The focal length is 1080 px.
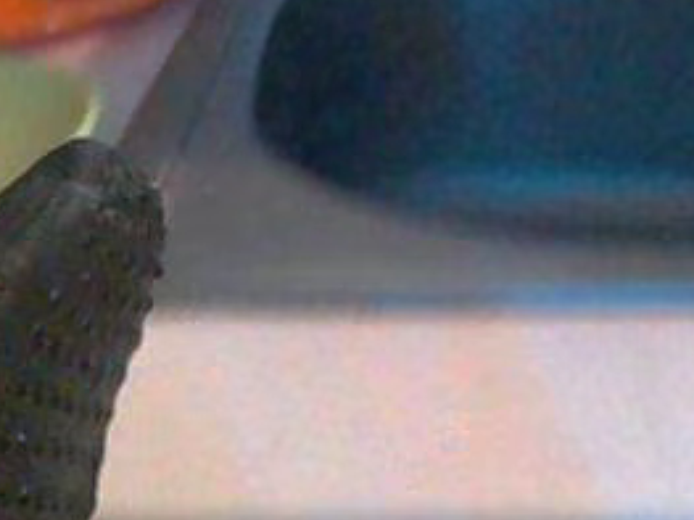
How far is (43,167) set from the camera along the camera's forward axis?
0.307 feet

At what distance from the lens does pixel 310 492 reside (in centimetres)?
21.8

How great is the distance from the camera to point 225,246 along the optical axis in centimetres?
29.2

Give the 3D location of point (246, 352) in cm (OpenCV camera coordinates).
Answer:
(-2.3, 2.1, 25.4)

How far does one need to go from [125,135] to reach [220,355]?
4.85 inches

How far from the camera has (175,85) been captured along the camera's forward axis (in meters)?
0.391

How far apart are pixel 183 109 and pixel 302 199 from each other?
0.259ft

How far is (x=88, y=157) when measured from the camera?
9.6 cm

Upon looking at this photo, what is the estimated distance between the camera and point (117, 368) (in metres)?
0.096

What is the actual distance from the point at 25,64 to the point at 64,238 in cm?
30.0

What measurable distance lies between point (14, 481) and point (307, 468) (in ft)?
0.498

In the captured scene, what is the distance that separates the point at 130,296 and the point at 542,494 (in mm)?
137

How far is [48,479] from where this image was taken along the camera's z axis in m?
0.079

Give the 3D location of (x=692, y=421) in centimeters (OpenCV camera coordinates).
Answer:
(7.3, 3.4, 23.0)

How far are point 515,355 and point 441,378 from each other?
0.019 m

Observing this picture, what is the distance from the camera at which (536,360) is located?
24.9 cm

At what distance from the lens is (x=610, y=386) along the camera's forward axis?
240 millimetres

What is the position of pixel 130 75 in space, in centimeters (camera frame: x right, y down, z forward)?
(-8.1, -7.0, 40.1)
